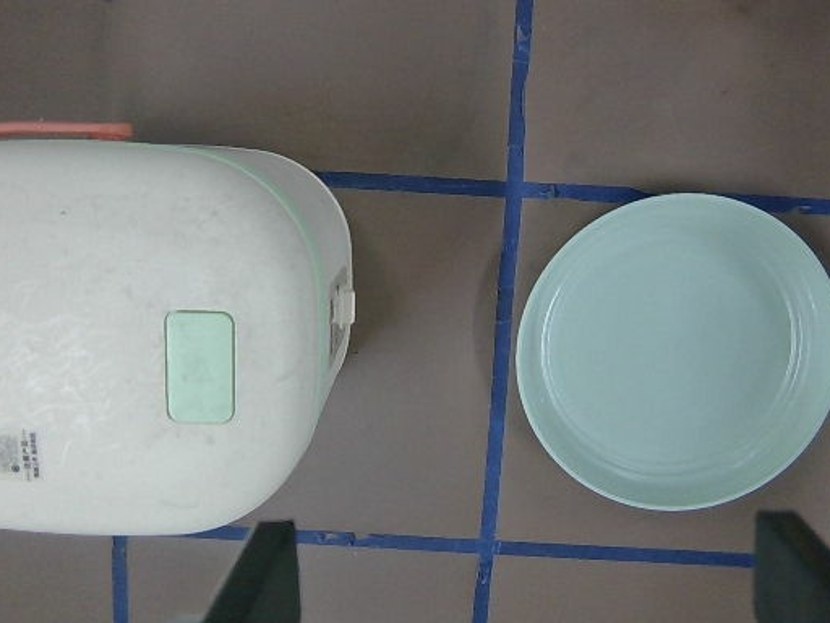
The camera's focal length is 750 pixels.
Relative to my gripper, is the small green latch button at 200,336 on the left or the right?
left
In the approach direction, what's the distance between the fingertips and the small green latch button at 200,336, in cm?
13.2
